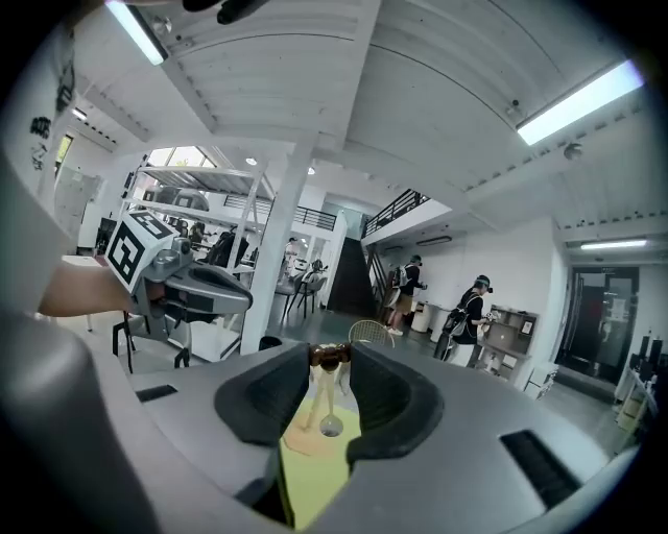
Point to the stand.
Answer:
[310,439]

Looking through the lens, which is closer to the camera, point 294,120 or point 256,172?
point 256,172

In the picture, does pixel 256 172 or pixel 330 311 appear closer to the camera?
pixel 256 172

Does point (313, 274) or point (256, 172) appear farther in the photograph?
point (313, 274)

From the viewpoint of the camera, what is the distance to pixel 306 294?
2.75m

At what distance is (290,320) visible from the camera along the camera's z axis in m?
2.44

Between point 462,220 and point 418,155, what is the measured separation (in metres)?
2.06

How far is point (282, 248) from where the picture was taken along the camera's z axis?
70.18 inches

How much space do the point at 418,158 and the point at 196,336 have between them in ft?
11.55

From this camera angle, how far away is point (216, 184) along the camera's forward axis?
146.0 cm

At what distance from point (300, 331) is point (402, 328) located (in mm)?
2673

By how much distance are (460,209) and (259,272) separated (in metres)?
3.10

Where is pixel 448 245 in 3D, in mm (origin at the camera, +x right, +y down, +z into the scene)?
(3055, -462, 3658)

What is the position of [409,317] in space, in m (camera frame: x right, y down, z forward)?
(2.154, 1.572, 4.103)

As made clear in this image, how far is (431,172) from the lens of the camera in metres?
1.90

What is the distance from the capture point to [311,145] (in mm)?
1731

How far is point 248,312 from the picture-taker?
1.62 metres

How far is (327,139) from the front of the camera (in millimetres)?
1754

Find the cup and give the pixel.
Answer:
[330,426]
